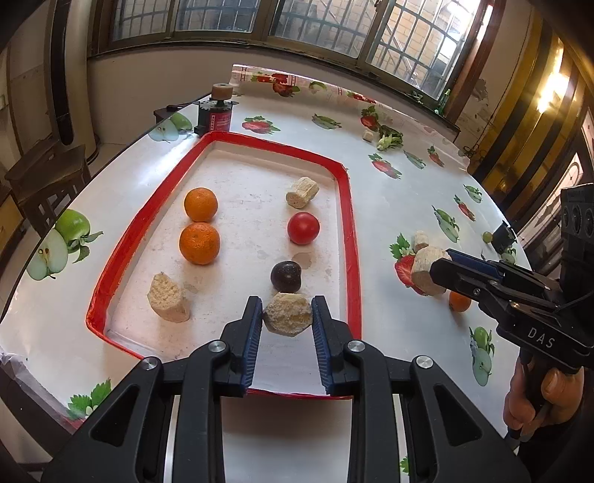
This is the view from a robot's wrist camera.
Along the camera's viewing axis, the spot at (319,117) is 51.8 cm out.
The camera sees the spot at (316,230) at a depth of 22.8 cm.
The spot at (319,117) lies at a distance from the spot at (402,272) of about 44.8 cm.
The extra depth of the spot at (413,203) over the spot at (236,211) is 12.0 cm.
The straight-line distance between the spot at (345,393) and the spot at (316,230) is 17.5 cm.
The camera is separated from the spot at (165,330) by 15.2 cm.
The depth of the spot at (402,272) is 25.4 cm.
